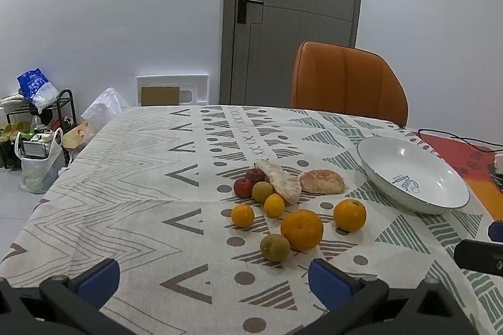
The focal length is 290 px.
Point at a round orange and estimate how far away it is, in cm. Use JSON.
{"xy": [302, 227], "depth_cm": 26.7}
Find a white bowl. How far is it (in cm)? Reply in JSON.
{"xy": [407, 173], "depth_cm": 41.2}
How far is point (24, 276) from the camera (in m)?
0.226
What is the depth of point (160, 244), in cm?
27.8
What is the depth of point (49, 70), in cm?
158.3
